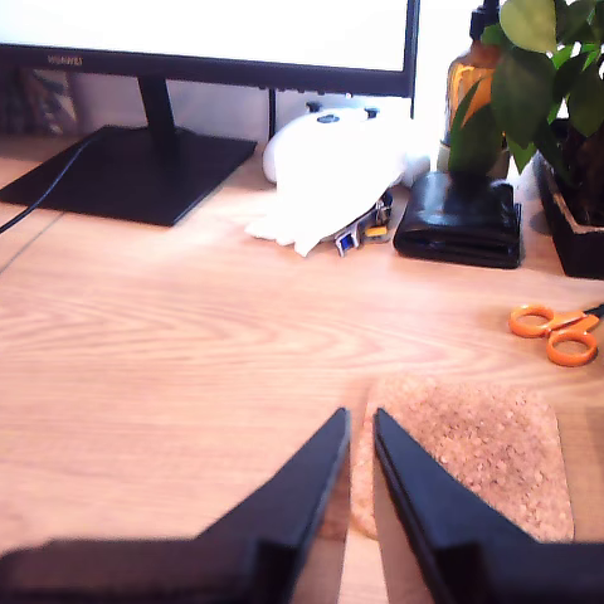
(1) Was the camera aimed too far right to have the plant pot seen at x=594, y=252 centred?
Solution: no
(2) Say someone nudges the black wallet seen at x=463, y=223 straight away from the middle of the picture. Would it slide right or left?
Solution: right
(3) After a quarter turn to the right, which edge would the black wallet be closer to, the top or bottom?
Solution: bottom
